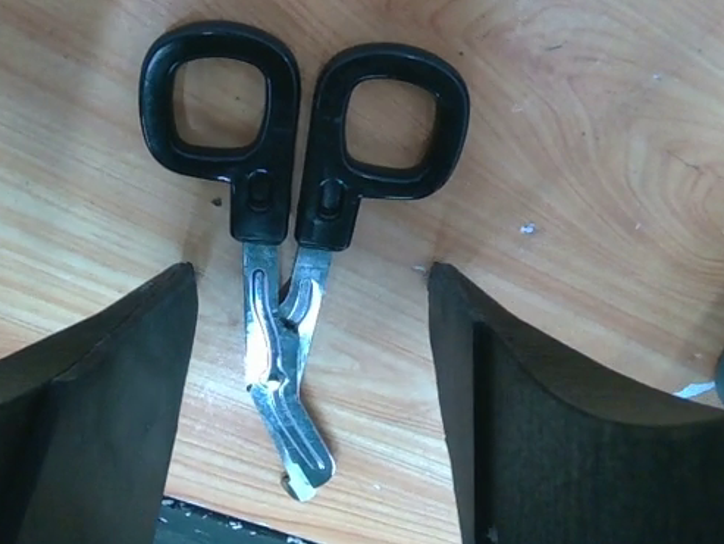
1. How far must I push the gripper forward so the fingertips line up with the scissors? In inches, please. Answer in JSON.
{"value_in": 0.3}
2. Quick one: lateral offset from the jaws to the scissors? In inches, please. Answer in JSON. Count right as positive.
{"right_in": -0.4}
